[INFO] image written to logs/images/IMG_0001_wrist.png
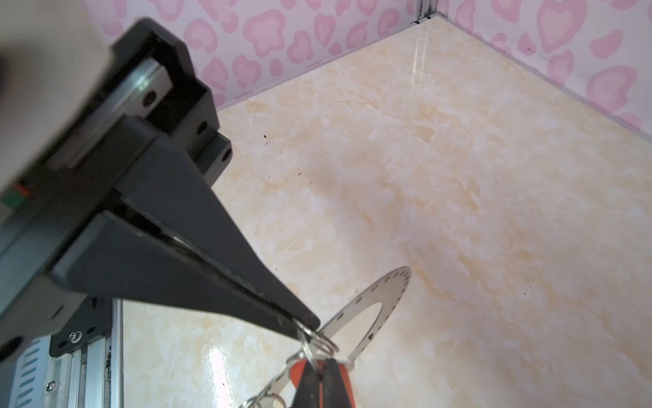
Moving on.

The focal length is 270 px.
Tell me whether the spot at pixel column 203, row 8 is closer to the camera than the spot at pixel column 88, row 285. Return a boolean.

false

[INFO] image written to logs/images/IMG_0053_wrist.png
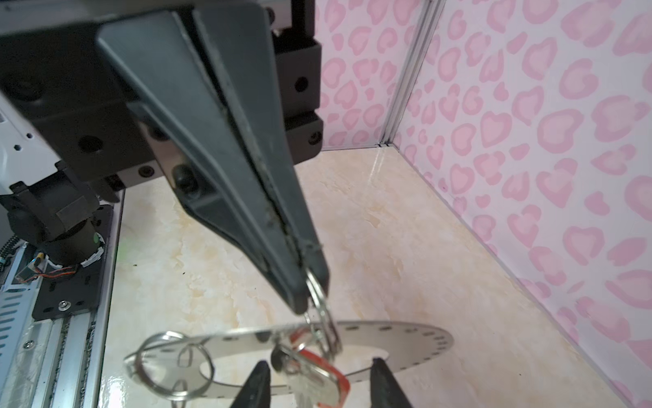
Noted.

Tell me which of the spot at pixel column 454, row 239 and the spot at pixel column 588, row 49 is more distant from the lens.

the spot at pixel column 454, row 239

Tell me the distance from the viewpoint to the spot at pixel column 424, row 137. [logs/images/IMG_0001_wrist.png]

430 mm

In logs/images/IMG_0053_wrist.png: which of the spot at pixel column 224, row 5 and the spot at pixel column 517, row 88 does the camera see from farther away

the spot at pixel column 517, row 88

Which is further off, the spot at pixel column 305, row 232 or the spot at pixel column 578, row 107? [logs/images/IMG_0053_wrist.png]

the spot at pixel column 578, row 107

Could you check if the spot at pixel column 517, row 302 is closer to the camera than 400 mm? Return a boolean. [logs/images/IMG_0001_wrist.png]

true

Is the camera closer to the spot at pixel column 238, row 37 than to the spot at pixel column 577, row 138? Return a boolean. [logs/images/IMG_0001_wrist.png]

false

